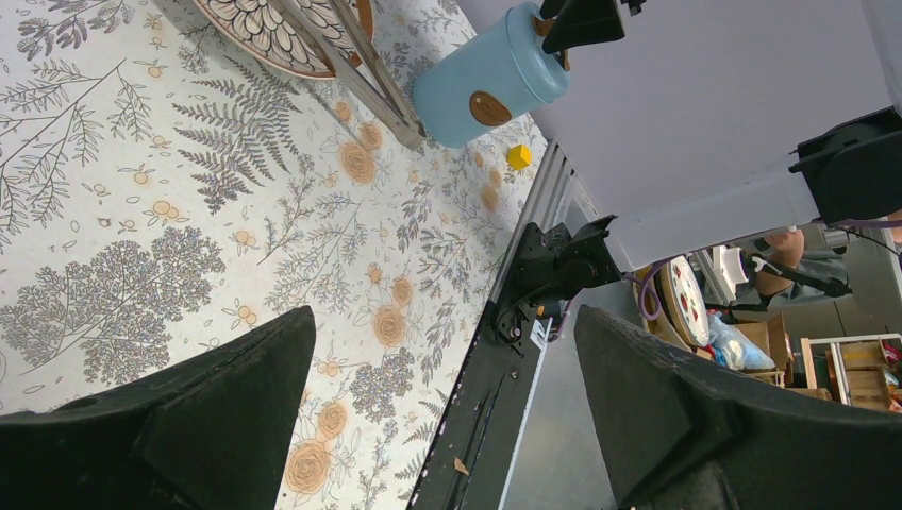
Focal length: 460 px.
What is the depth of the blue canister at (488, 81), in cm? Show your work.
Physical span ≈ 9.5 cm
Opposite edges: (469, 42), (507, 120)
Span in the image = √((507 − 469)² + (120 − 42)²) = 87 px
Depth = focal length × physical span / span in the image = 460 × 9.5 / 87 = 50.2 cm
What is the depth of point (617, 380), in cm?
11.3
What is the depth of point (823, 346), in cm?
325.3
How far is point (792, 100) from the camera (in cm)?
65.8
